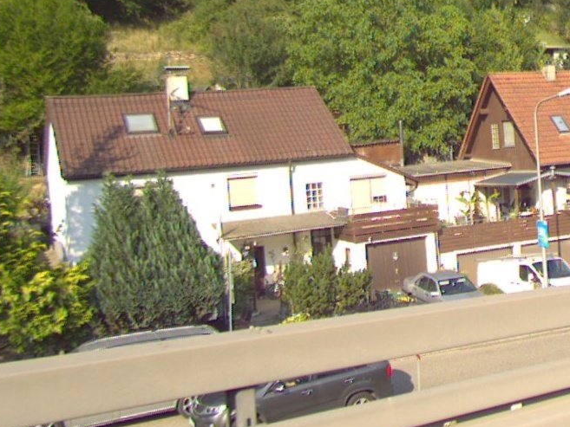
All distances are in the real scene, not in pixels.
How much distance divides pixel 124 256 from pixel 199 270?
196cm

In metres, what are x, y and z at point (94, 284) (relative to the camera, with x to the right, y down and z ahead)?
(-4.81, 1.73, 24.15)

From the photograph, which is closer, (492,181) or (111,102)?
(111,102)

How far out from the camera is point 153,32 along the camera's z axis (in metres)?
64.3

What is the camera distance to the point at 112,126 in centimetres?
3444

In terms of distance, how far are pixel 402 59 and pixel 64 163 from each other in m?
19.9

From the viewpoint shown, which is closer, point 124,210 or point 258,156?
point 124,210

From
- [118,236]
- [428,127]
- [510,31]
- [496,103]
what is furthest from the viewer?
[510,31]

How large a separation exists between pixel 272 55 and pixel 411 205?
1731cm

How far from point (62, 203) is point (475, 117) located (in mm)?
20461

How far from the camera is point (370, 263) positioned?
27.0 meters

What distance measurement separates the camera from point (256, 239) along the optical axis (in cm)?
3448

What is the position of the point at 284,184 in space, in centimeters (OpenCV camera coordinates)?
(4, -114, 3472)

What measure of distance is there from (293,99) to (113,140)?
7.83 m

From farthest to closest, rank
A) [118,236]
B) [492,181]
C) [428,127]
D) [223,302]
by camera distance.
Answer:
[428,127]
[492,181]
[223,302]
[118,236]

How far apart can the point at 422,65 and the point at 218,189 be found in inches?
737

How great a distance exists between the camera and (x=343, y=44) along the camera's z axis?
46476 millimetres

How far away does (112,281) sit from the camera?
24180 millimetres

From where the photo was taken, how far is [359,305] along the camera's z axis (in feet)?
105

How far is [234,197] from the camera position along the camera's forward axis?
1351 inches

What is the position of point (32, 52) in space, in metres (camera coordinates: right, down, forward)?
(-10.56, -6.75, 39.54)

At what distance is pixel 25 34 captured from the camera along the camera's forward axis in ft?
133
